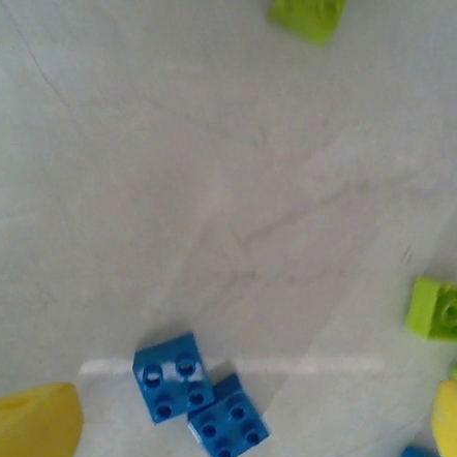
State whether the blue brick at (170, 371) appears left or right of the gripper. left
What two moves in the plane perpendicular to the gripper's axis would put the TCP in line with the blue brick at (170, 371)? 39 millimeters left, then 63 millimeters down
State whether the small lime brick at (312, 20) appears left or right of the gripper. right
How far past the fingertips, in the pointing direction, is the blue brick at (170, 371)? 78 millimeters
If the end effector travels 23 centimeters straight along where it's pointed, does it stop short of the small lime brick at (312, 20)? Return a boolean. false
